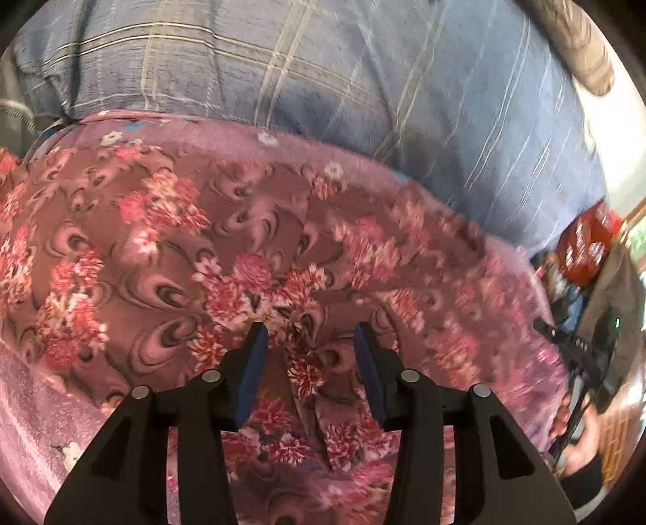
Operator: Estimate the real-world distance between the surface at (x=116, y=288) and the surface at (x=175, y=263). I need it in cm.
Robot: Just about 3.7 cm.
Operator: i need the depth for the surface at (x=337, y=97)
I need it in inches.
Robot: The surface at (x=337, y=97) sits about 8.6 in away.
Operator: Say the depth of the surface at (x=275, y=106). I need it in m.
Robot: Somewhere near 0.221 m.
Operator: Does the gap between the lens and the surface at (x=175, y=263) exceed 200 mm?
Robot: no
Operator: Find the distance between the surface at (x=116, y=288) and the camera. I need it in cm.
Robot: It's 9.7 cm away.
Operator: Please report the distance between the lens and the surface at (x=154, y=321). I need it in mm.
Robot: Roughly 102 mm from the viewpoint.
